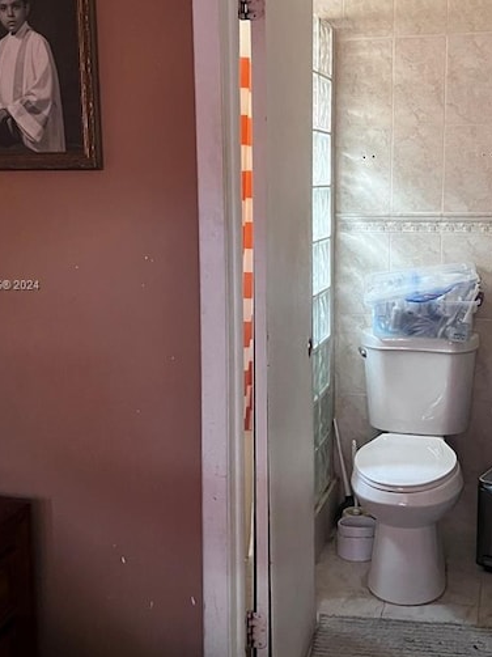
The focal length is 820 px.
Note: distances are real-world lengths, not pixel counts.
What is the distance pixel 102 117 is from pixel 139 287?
1.28 ft

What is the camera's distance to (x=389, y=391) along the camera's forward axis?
309 centimetres

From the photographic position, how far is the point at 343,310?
10.9 ft

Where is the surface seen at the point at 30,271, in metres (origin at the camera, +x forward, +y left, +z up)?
(1.97, 0.51, 0.14)

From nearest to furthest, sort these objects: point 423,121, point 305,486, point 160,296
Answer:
point 160,296, point 305,486, point 423,121

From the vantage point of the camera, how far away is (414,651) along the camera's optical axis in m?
2.63

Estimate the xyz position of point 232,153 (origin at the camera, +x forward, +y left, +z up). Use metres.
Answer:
(1.80, 0.03, 0.39)

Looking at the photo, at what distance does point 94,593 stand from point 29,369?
0.58 m

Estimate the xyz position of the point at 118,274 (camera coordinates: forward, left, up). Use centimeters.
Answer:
(191, 29, 13)

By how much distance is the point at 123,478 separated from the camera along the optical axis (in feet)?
6.59

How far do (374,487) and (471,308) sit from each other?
76 cm

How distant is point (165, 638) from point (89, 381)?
0.65 meters

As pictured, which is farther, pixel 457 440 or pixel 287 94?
pixel 457 440

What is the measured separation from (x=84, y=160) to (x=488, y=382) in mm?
1921

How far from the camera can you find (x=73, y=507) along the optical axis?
207cm

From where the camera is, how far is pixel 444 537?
10.7 ft

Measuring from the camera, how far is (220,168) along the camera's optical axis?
5.84ft

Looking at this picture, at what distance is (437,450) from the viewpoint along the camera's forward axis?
2954mm

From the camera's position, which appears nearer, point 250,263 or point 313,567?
point 250,263

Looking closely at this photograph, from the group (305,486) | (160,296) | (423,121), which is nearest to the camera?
(160,296)

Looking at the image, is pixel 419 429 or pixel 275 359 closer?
pixel 275 359

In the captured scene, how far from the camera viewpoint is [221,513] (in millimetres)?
1935

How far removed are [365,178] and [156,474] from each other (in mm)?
1653
